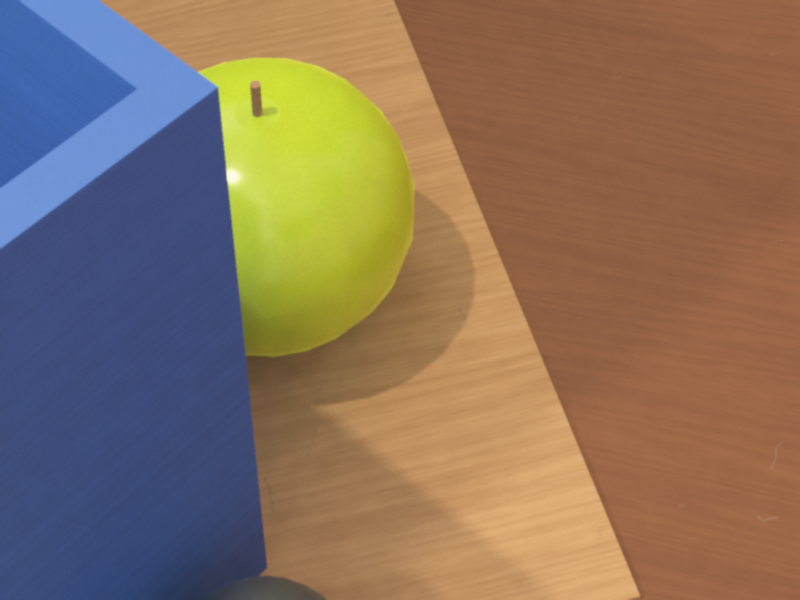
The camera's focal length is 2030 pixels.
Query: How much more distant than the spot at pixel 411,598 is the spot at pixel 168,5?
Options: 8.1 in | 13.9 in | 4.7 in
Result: 4.7 in
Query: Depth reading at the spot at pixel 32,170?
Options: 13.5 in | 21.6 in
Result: 13.5 in
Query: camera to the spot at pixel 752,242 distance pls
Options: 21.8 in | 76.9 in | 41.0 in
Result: 21.8 in
